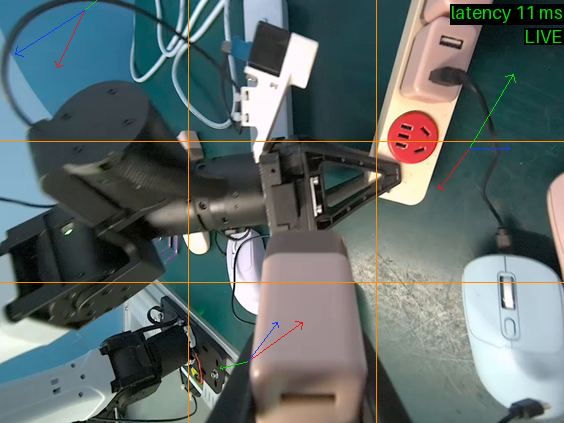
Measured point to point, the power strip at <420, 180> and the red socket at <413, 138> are 32 millimetres apart.
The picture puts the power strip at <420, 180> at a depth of 213 millimetres.
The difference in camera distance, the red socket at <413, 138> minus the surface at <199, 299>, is -323 millimetres.
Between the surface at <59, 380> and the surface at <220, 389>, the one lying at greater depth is the surface at <220, 389>.
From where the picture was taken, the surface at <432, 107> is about 193 millimetres away.
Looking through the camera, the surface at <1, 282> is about 202 millimetres away.
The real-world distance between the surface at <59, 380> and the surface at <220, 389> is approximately 217 millimetres.
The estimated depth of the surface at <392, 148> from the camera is 207 millimetres.
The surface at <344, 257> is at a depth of 87 millimetres.
